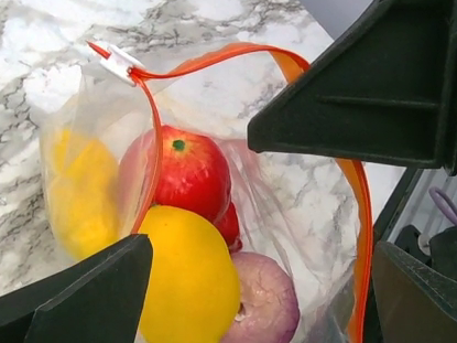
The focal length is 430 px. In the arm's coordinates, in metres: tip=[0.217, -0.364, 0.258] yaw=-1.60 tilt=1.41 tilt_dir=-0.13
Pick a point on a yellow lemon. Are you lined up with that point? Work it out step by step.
Yellow lemon: at (185, 282)
Spot straight below the gripper: (171, 311)
Error right in the picture ≈ 0.004 m
Error up in the picture ≈ 0.013 m
Picture right, in the arm's axes = (cos(yaw), sin(yaw)) = (cos(-1.60), sin(-1.60)) = (-0.029, -1.000)
Picture up, in the arm's axes = (-sin(yaw), cos(yaw)) = (1.000, -0.029)
Move = error right × picture right + error up × picture up = 0.004 × (-0.029, -1.000) + 0.013 × (1.000, -0.029) = (0.013, -0.004) m
Goal = tip + move = (0.217, -0.364) + (0.013, -0.004) = (0.230, -0.368) m
Length of the move = √(0.013² + (-0.004)²) = 0.014 m
Lined up (within 0.02 m)? 0.014 < 0.02, so yes
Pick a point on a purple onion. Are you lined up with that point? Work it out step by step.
Purple onion: at (268, 309)
Spot straight below the gripper: (171, 311)
Error right in the picture ≈ 0.067 m
Error up in the picture ≈ 0.014 m
Picture right, in the arm's axes = (cos(yaw), sin(yaw)) = (cos(-1.60), sin(-1.60)) = (-0.029, -1.000)
Picture up, in the arm's axes = (-sin(yaw), cos(yaw)) = (1.000, -0.029)
Move = error right × picture right + error up × picture up = 0.067 × (-0.029, -1.000) + 0.014 × (1.000, -0.029) = (0.012, -0.067) m
Goal = tip + move = (0.217, -0.364) + (0.012, -0.067) = (0.229, -0.431) m
Length of the move = √(0.012² + (-0.067)²) = 0.068 m
Lined up (within 0.02 m)? 0.068 ≥ 0.02, so no
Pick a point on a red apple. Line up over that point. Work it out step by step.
Red apple: at (185, 172)
Spot straight below the gripper: (171, 311)
Error right in the picture ≈ 0.001 m
Error up in the picture ≈ 0.088 m
Picture right, in the arm's axes = (cos(yaw), sin(yaw)) = (cos(-1.60), sin(-1.60)) = (-0.029, -1.000)
Picture up, in the arm's axes = (-sin(yaw), cos(yaw)) = (1.000, -0.029)
Move = error right × picture right + error up × picture up = 0.001 × (-0.029, -1.000) + 0.088 × (1.000, -0.029) = (0.088, -0.004) m
Goal = tip + move = (0.217, -0.364) + (0.088, -0.004) = (0.305, -0.368) m
Length of the move = √(0.088² + (-0.004)²) = 0.088 m
Lined up to begin with (within 0.02 m)? 0.088 ≥ 0.02, so no
